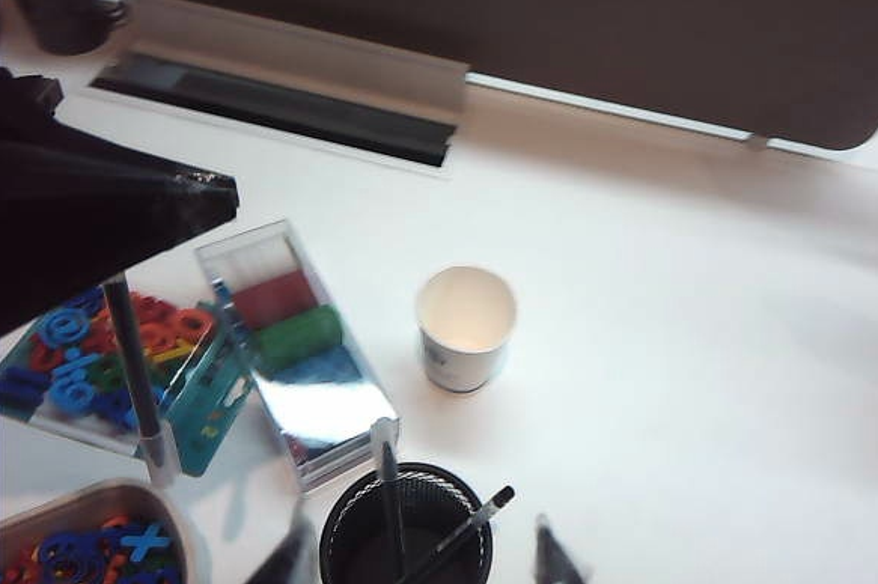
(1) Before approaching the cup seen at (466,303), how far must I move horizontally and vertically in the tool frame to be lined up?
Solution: 13 mm left and 194 mm down
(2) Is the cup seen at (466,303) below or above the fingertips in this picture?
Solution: above
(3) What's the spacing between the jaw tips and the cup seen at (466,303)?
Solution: ~394 mm
